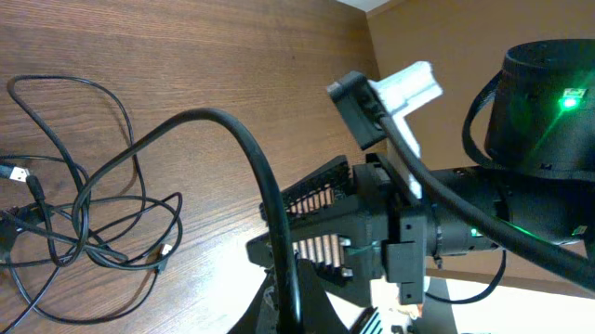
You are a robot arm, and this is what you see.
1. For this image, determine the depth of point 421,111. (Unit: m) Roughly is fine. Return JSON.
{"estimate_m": 0.85}
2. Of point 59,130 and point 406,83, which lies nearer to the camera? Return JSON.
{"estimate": "point 406,83"}
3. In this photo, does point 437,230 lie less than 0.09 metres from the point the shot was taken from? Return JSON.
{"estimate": false}
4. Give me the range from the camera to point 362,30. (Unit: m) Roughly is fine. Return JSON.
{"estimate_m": 0.88}
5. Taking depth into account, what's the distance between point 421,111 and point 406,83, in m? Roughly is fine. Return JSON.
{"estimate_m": 0.75}
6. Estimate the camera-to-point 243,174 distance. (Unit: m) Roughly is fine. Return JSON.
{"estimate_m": 0.47}
